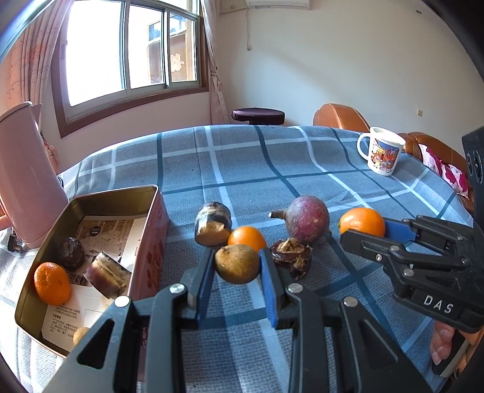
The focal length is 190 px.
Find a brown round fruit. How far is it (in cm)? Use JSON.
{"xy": [237, 264], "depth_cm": 10.3}
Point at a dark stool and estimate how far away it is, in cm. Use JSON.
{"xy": [257, 116], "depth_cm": 181.0}
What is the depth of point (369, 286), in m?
0.141
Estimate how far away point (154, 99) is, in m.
1.231
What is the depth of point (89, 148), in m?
0.811
